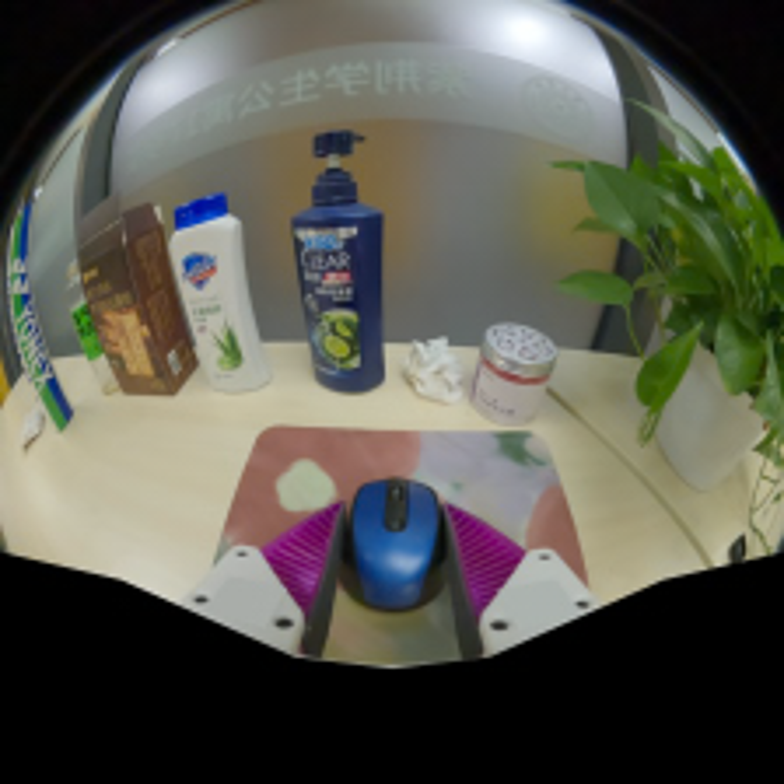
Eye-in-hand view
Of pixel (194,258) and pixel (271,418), pixel (271,418) is lower.
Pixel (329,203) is 0.179 m above the table.
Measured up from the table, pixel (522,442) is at 0.000 m.
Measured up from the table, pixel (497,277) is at 0.063 m.
